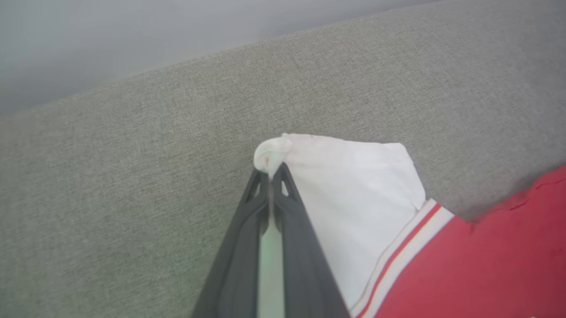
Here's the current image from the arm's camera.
Please tell me the depth of the surface at column 102, row 257 as seen from the camera. 13.4 cm
Who's farther from the camera here, the surface at column 380, row 282 or the surface at column 468, row 62? The surface at column 468, row 62
What's the depth to the white sleeve located at column 354, row 190? 15.4 cm
the depth at the surface at column 329, row 139? 16.7 cm
